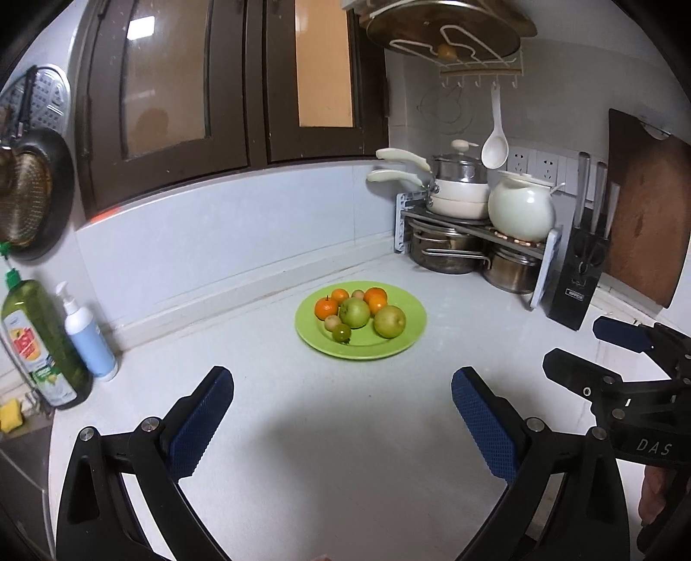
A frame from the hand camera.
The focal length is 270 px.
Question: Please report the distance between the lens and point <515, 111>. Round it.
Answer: 46 centimeters, roughly.

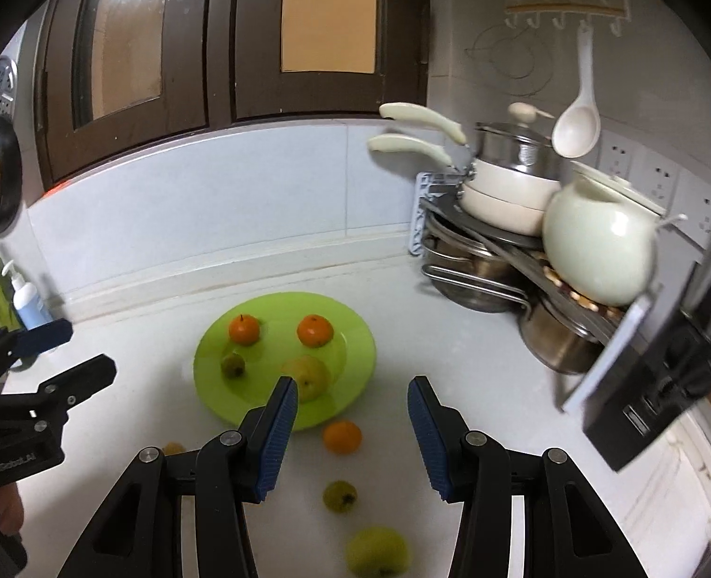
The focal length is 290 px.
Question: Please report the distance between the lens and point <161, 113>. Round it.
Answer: 33 centimeters, roughly.

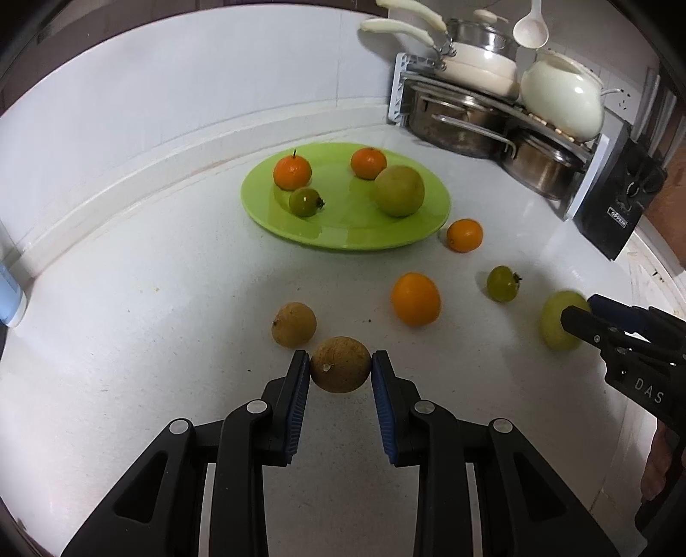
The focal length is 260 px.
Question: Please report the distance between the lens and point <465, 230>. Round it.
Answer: 21 centimeters, roughly.

